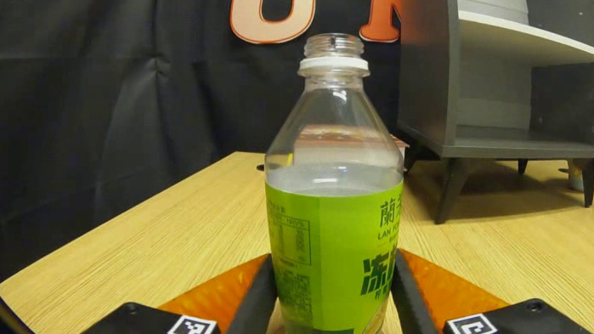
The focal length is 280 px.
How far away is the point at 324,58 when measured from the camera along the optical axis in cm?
10.8

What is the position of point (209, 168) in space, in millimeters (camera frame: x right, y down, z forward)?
(-217, 9, 650)

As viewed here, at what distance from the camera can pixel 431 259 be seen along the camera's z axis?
27.2 centimetres

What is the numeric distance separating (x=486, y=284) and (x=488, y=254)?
0.067 m

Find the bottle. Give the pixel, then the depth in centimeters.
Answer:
(334, 209), 9.6 centimeters

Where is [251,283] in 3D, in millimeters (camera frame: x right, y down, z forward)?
(-23, 63, 118)

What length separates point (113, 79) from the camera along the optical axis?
59.5cm

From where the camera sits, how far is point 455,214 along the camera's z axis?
374 mm

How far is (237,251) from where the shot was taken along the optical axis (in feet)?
1.005

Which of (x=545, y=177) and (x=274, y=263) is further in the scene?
(x=545, y=177)

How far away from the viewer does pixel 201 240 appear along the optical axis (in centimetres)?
32.3

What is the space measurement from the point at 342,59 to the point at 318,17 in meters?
0.682

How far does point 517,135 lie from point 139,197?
96.7 centimetres

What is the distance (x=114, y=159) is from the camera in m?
0.640

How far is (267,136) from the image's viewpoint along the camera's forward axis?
0.843m

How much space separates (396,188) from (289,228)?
4.6 cm

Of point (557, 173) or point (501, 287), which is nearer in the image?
point (501, 287)

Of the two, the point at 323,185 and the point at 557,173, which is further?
the point at 557,173
